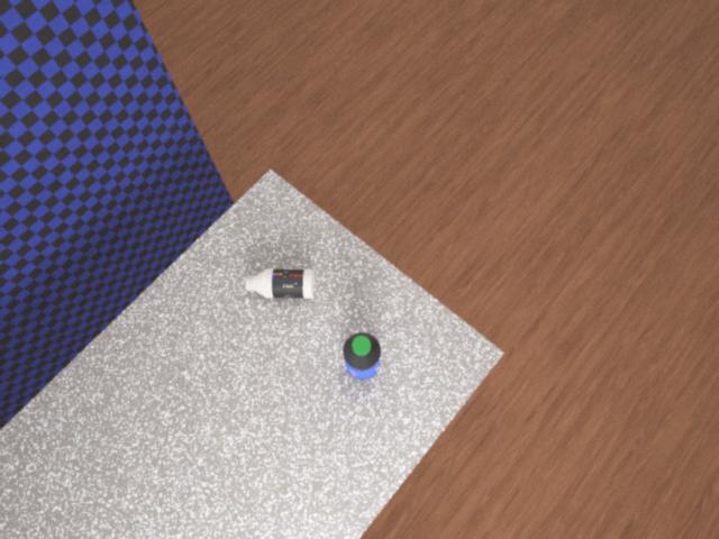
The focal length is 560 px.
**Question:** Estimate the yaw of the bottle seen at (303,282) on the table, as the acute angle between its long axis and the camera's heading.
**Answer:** 86°

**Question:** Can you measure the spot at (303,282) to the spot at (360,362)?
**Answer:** 20.6 cm

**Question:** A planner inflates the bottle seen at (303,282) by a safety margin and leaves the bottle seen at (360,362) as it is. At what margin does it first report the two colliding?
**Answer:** 12.1 cm

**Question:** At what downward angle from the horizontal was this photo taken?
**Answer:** 70°

